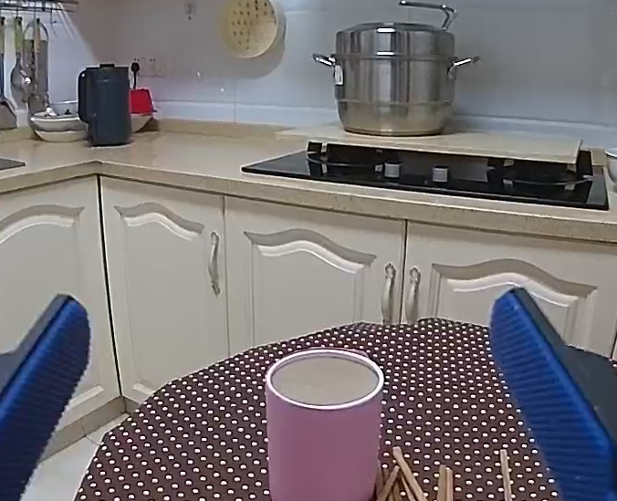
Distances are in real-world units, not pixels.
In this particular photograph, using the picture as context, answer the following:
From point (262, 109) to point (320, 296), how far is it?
0.819m

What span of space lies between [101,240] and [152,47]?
0.841 metres

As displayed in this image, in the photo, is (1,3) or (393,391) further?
(1,3)

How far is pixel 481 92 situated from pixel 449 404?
1.068 meters

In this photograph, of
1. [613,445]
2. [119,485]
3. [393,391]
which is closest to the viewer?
[613,445]

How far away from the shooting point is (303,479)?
36.7 centimetres

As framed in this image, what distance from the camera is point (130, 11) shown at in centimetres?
184.5

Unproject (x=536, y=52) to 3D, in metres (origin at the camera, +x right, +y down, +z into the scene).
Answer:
(0.585, -0.480, 1.277)

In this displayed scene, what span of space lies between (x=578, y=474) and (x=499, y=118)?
141.9 cm

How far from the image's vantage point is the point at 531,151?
101.5 centimetres

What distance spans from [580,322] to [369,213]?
0.425 meters

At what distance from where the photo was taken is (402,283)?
1010mm

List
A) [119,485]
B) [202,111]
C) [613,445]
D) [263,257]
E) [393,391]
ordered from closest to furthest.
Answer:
[613,445]
[119,485]
[393,391]
[263,257]
[202,111]

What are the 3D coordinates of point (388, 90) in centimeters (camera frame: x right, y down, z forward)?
(17.0, -33.1, 113.8)

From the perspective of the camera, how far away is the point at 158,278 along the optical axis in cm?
130.5

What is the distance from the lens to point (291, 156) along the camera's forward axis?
134.1 centimetres

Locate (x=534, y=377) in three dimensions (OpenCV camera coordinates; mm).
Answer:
(43, 26, 101)

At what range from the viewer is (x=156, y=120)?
191.7 cm

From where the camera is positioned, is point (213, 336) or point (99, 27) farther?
point (99, 27)

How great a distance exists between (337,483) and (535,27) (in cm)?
126.7

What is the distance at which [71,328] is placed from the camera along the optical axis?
11.1cm

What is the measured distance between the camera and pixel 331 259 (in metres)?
1.064

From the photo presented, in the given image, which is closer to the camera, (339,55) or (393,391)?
(393,391)
